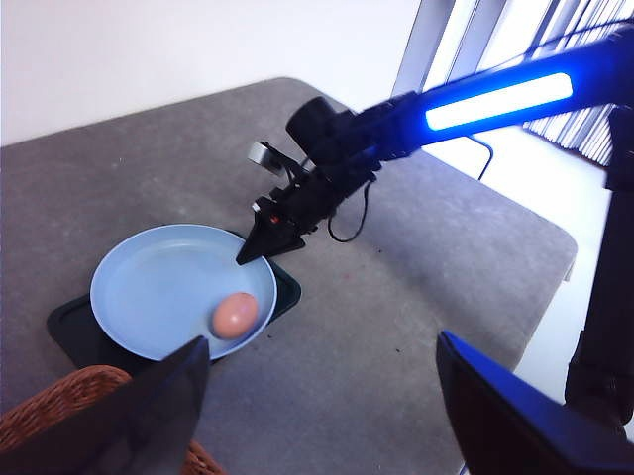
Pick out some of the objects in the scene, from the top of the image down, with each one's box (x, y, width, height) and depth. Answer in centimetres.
- light blue plate: [90, 225, 187, 135]; 56.7 cm
- black tray: [47, 261, 254, 114]; 50.8 cm
- pink egg-shaped object: [212, 292, 46, 47]; 52.1 cm
- brown wicker basket: [0, 365, 226, 110]; 40.6 cm

